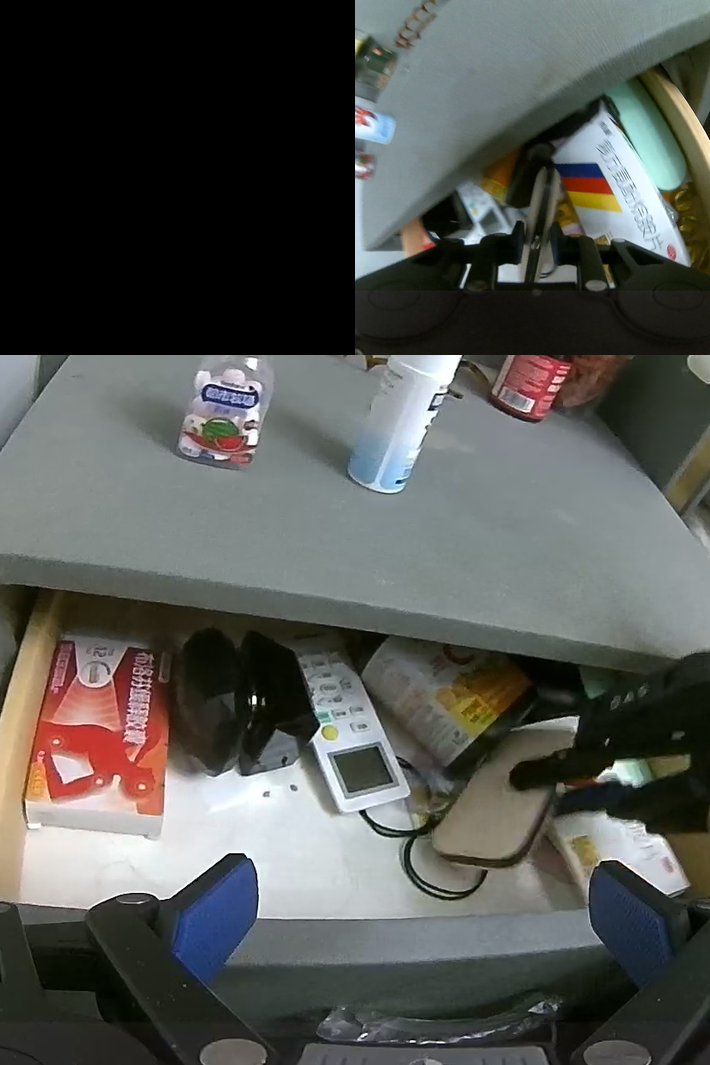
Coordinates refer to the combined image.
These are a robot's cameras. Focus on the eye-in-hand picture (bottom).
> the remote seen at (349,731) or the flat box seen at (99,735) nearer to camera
the flat box
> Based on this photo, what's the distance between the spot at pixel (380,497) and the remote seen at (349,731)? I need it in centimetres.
13.4 cm
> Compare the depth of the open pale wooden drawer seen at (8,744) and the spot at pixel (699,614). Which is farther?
the spot at pixel (699,614)
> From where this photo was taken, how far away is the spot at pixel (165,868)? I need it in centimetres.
30.3 cm
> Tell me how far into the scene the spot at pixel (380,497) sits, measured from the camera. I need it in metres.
0.329 m
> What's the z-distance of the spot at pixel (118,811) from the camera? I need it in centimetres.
29.1 cm
